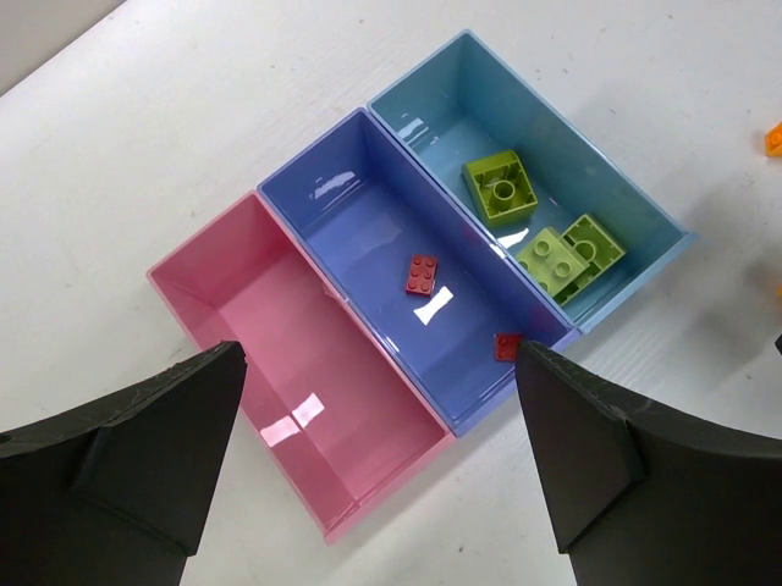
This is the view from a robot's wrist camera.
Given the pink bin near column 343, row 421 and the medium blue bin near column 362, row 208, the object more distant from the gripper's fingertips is the medium blue bin.
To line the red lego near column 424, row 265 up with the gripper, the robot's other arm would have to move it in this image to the left.
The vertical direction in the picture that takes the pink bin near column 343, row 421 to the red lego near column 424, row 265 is up.
